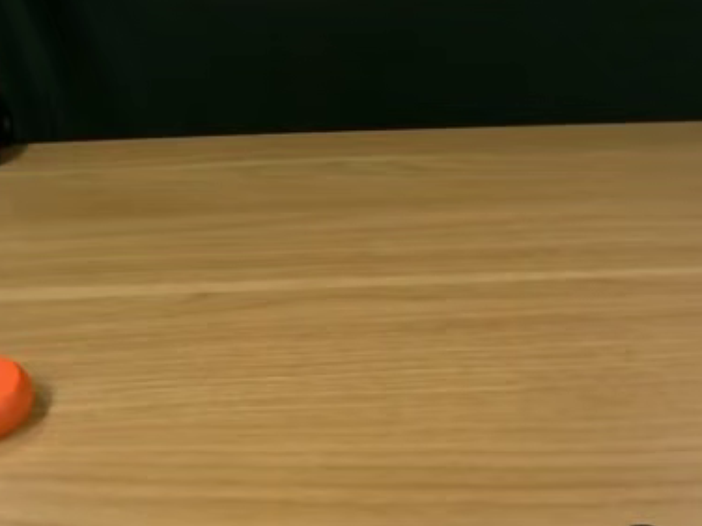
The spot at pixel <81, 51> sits 649 mm from the camera.
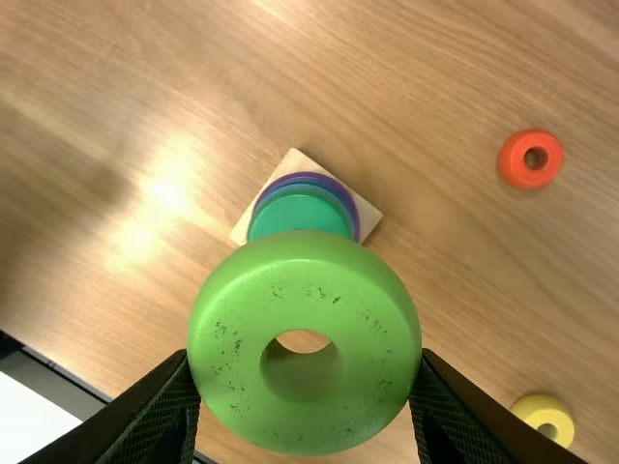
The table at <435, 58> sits 279 mm from the camera.
